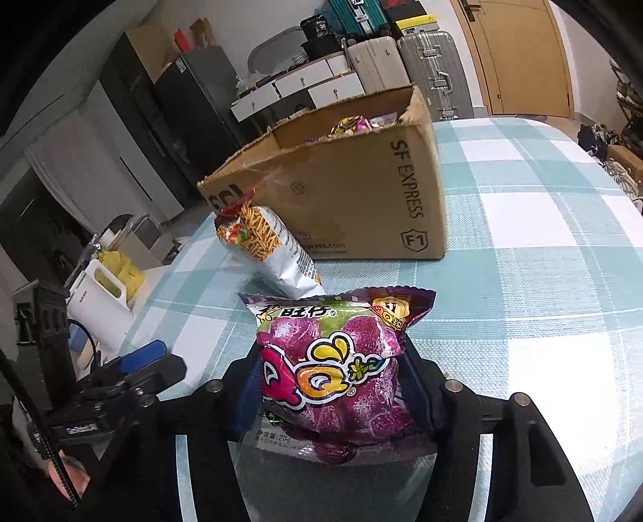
From the lens, the open cardboard box at (361, 189) is about 15 centimetres away.
Looking through the camera, the purple candy bag at (333, 377) is about 9 centimetres away.
The depth of the noodle snack bag at (265, 245) exceeds that of the spot at pixel (308, 330) by 5 centimetres.
The distance from the camera to the spot at pixel (181, 141) is 199 centimetres.
The distance of the open cardboard box at (361, 189) from the spot at pixel (153, 240) is about 203 centimetres.
The distance from the camera to the spot at pixel (273, 248) is 16 centimetres.
Straight-line distance, the purple candy bag at (333, 377) to the noodle snack bag at (265, 245): 10 centimetres.
